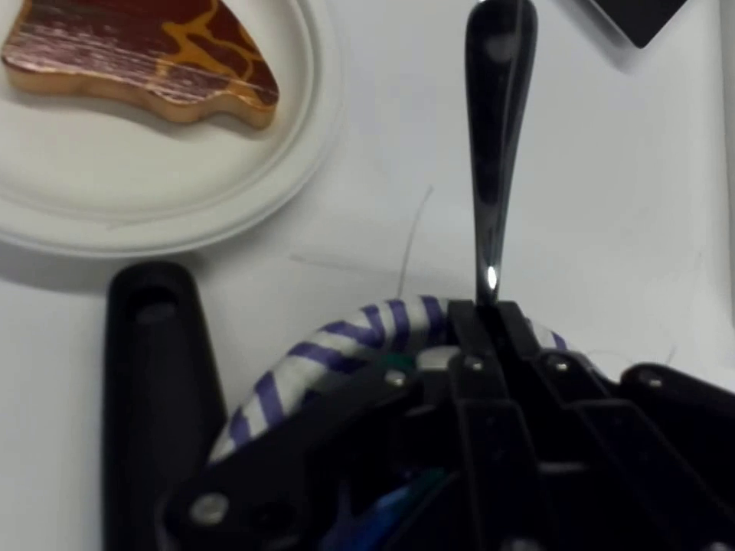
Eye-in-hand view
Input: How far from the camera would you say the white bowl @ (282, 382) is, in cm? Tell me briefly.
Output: About 14.6 cm.
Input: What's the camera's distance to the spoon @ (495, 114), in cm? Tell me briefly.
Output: The camera is 14.3 cm from the spoon @ (495, 114).
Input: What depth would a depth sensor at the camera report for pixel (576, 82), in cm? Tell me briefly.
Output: Roughly 27.2 cm from the viewpoint.
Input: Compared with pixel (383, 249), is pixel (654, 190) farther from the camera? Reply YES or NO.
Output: YES
